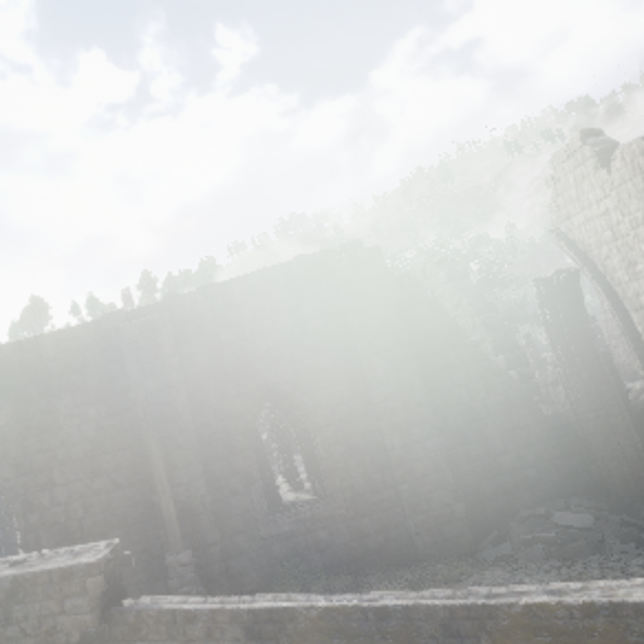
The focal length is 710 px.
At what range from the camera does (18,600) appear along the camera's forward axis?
8.00m

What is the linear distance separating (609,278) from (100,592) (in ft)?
36.7

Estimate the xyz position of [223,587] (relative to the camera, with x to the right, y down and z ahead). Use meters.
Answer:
(-2.39, 5.82, 17.22)

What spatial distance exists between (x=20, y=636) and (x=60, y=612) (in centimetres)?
52

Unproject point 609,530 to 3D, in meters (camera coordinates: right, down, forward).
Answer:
(5.63, 4.01, 16.78)

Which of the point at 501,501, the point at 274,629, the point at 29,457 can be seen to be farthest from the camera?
the point at 501,501

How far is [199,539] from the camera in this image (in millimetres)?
17226

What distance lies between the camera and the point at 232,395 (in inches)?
704

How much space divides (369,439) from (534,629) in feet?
32.8

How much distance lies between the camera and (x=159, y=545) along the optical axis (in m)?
17.4

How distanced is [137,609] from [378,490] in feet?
34.3

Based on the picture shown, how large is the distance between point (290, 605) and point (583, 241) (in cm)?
1020

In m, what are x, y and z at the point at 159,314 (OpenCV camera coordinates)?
(-4.11, -0.21, 17.51)

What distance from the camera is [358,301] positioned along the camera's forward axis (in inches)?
713

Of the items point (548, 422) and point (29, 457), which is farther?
point (548, 422)

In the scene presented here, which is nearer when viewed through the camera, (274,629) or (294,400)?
(274,629)

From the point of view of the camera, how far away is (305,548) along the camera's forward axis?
1776 cm

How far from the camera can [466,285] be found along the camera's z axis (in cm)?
2462

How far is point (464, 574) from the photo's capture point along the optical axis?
15.6 m

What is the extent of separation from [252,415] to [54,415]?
16.1 ft

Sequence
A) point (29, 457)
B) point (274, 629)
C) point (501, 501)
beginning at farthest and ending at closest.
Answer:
point (501, 501) → point (29, 457) → point (274, 629)

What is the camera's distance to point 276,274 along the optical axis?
1823 cm
